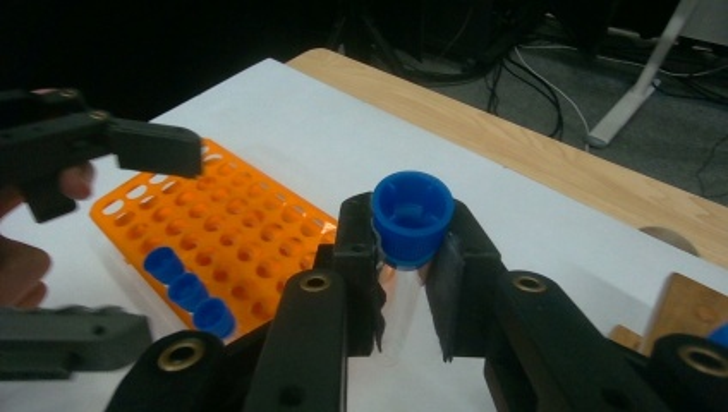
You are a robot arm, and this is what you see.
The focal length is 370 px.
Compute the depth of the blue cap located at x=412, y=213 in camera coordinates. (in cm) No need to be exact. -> roughly 9 cm
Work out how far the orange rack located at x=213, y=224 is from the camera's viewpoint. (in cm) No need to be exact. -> roughly 31 cm
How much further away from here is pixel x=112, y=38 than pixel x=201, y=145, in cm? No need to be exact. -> roughly 70 cm
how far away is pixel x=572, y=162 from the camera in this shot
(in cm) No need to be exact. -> roughly 41 cm
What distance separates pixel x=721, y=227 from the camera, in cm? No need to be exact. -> roughly 34 cm
